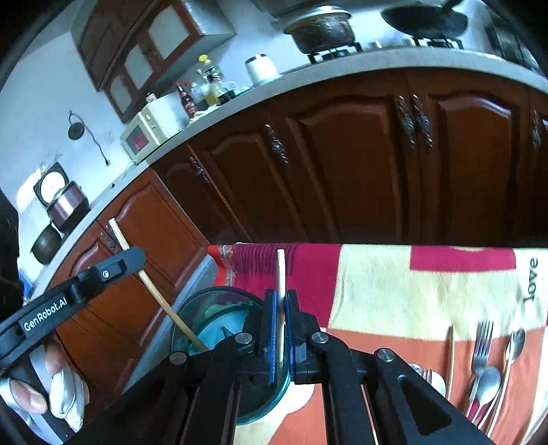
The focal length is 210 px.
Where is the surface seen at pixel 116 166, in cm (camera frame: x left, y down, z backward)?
(118.3, -57.3, -116.5)

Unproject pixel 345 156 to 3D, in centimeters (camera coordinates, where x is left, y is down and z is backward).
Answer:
(-20.1, -25.3, -55.9)

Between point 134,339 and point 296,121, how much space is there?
4.260ft

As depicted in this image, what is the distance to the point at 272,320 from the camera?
9.1cm

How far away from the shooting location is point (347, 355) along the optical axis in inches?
2.68

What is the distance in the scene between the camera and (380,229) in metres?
0.703

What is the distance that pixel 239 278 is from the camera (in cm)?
38.4

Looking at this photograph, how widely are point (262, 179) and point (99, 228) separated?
2.698 ft

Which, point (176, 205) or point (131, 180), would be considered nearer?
point (131, 180)

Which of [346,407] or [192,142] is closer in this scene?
[346,407]

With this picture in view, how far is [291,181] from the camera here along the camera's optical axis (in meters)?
0.713

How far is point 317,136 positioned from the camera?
1.782 ft

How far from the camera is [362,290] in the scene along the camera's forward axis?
246 mm

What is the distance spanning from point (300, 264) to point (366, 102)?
44.1cm

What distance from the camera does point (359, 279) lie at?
0.821 feet

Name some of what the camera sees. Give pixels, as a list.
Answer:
- brown chopstick (154, 291)
- metal fork (481, 346)

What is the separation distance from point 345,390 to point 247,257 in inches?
12.67

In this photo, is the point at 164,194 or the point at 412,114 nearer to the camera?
the point at 412,114
